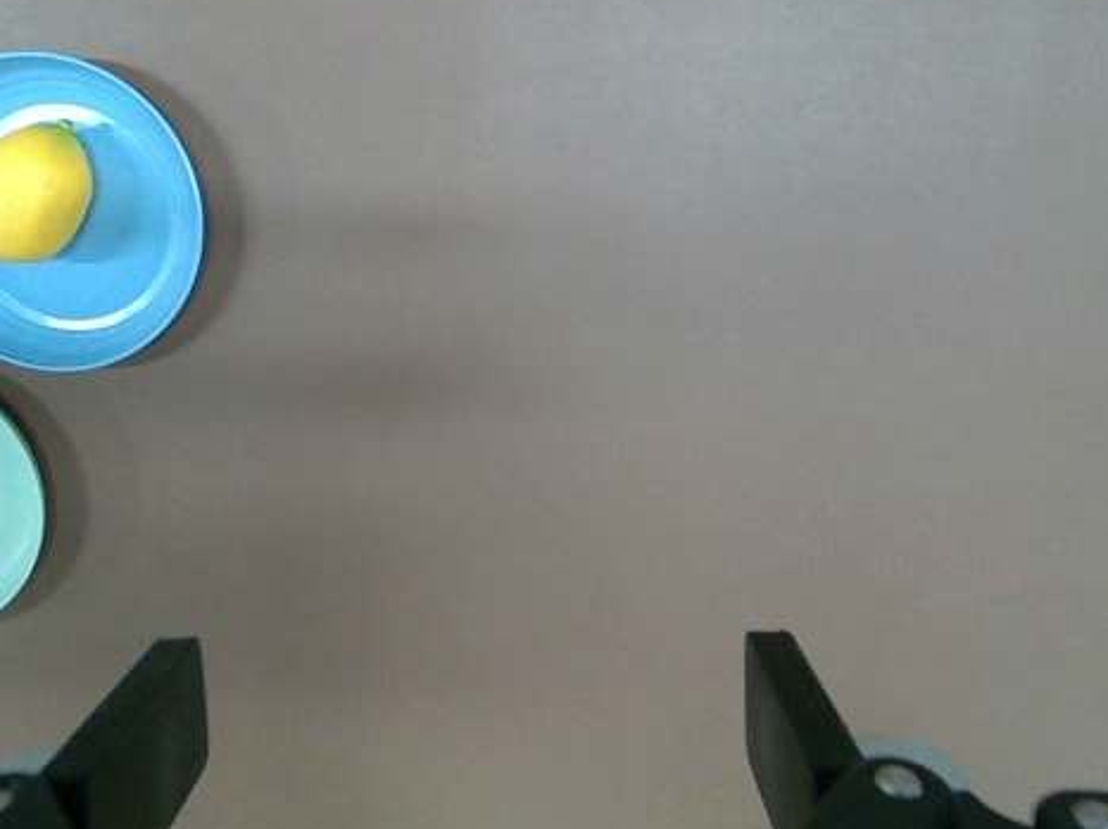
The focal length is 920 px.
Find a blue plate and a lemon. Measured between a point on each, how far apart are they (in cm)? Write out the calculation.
Blue plate: at (91, 307), depth ≈ 59.8 cm
Lemon: at (27, 191), depth ≈ 52.8 cm
Gap across the image ≈ 6.7 cm
Depth gap = 59.8 − 52.8 = 7.0 cm
Straight-line distance = √(gap across the image² + depth gap²) = √(6.7² + 7.0²) = 9.7 cm
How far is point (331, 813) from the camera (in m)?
0.670
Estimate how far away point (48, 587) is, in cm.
64.7
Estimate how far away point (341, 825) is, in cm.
67.1
